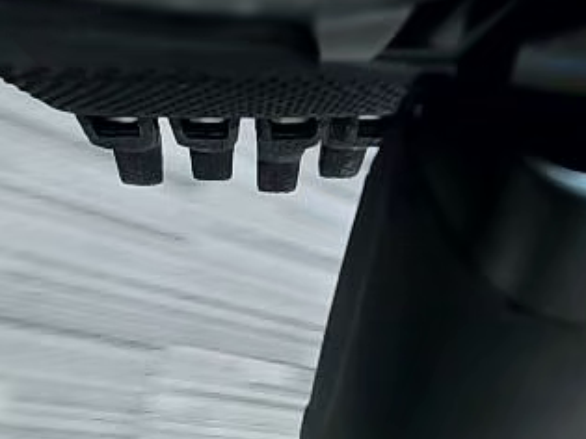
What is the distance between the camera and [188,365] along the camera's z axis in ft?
2.17

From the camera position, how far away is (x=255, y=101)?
0.231 ft

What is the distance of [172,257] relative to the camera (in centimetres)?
66.5

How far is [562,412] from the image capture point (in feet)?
0.15

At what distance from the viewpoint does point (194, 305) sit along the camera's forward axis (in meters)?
0.68

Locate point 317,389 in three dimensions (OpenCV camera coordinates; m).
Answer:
(0.003, 0.019, 0.061)

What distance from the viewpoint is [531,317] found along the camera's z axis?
4.5cm

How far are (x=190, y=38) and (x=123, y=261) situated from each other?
610mm

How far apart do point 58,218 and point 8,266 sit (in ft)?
0.24

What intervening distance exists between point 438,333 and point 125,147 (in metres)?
0.10

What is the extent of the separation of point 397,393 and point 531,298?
1.4cm

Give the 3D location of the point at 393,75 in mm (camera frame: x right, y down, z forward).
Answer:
(10, -15, 59)

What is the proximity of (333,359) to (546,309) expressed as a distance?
22 millimetres

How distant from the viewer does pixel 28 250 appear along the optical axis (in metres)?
0.57

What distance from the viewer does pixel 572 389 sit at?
0.152ft

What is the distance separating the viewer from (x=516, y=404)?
47mm

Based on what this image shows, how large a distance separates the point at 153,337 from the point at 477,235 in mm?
634

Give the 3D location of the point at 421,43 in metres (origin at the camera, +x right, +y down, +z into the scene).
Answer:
(0.011, -0.016, 0.053)
